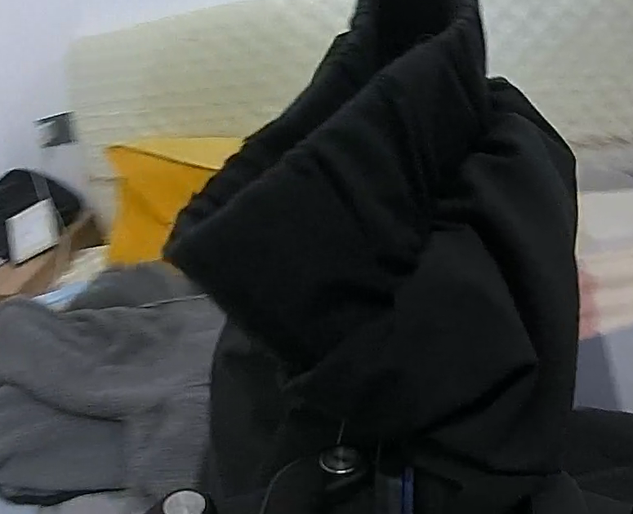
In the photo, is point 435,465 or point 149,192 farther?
point 149,192

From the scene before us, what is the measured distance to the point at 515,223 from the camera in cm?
8.5

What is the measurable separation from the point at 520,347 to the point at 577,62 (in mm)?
1030

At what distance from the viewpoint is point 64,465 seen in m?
0.55

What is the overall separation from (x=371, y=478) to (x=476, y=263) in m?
0.04

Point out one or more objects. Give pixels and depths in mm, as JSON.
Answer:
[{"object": "grey garment", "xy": [99, 373], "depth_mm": 640}, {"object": "wooden nightstand", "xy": [2, 284], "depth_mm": 1039}]

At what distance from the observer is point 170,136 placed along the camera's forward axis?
107.7 centimetres

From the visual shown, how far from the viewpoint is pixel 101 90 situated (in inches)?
41.75

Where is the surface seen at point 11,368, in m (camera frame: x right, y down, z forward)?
(-0.459, 0.163, 0.633)

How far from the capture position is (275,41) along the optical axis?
96.8 cm

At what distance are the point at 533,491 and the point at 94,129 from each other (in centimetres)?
122.9

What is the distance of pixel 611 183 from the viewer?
0.86 metres

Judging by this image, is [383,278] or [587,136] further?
[587,136]

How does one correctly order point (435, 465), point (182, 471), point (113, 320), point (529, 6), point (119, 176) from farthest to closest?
point (119, 176), point (529, 6), point (113, 320), point (182, 471), point (435, 465)

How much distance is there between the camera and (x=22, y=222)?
117.5cm

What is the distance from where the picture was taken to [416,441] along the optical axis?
84 mm

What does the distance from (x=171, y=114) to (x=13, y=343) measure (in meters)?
0.61

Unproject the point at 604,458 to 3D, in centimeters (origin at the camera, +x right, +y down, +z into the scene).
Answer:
(26.9, 20.2, 40.2)
